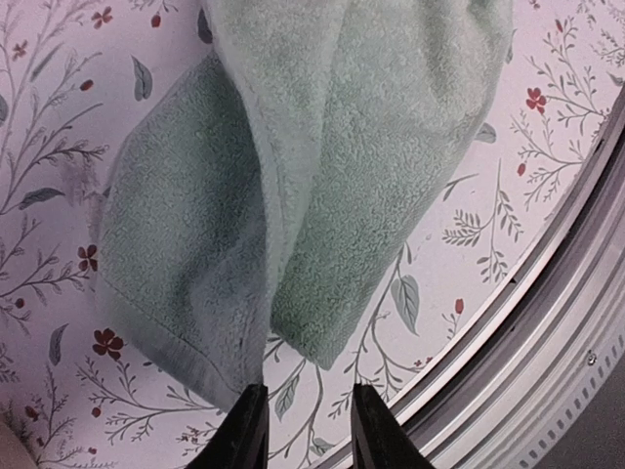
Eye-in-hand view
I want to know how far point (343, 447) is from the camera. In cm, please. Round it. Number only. 16
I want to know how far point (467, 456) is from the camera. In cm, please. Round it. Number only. 17
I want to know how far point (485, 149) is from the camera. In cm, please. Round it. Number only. 16
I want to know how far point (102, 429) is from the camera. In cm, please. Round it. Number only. 15
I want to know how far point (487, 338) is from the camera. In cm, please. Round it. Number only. 17
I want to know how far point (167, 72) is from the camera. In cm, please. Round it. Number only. 14
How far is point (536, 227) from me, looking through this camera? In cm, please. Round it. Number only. 17
